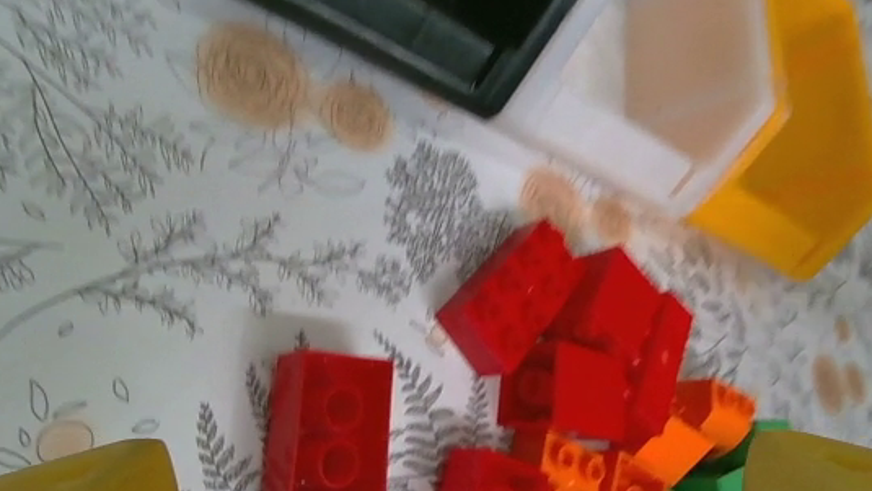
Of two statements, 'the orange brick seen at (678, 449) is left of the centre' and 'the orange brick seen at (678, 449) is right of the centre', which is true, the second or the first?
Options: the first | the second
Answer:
the second
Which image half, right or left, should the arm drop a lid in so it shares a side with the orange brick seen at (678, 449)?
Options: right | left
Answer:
right
